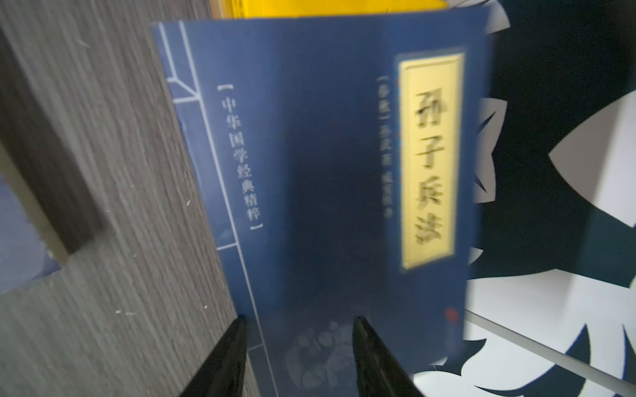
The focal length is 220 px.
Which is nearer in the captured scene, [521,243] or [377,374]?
[377,374]

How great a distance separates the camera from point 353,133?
0.087 m

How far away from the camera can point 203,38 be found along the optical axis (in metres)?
0.066

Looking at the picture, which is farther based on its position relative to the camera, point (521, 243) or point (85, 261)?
point (521, 243)

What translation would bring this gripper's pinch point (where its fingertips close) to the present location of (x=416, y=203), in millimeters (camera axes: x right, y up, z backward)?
(53, 49, -9)

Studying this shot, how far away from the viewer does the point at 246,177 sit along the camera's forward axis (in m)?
0.078

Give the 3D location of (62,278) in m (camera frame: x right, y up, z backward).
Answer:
(-0.111, -0.034, -0.103)

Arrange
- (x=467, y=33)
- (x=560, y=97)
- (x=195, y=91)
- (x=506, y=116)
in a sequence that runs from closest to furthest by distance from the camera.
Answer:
1. (x=195, y=91)
2. (x=467, y=33)
3. (x=560, y=97)
4. (x=506, y=116)

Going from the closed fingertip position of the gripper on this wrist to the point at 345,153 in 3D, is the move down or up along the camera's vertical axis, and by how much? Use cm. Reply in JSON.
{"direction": "up", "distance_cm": 6.8}

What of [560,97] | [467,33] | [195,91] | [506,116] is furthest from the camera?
[506,116]

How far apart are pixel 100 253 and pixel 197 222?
45mm

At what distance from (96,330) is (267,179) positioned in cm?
12.0

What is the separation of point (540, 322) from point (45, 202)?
45.1 cm

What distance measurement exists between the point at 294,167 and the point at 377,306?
0.248 feet

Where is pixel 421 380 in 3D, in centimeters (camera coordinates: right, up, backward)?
(3.1, -4.5, -5.9)

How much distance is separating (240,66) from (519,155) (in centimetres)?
30.5

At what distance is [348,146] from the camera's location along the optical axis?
0.088m

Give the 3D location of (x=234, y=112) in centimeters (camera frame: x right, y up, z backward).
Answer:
(-2.2, 2.7, -7.3)

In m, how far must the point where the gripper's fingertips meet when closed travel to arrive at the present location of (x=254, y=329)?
0.019

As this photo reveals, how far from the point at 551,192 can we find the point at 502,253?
0.084 m

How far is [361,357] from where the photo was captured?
0.083 m

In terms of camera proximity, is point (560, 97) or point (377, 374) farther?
point (560, 97)

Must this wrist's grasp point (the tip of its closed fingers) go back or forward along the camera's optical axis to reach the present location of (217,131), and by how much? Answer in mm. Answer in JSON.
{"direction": "back", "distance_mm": 22}

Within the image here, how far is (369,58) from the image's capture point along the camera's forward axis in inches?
3.27

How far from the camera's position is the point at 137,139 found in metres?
0.111

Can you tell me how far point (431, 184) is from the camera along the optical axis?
0.104 m

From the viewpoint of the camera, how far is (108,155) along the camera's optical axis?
4.15 inches
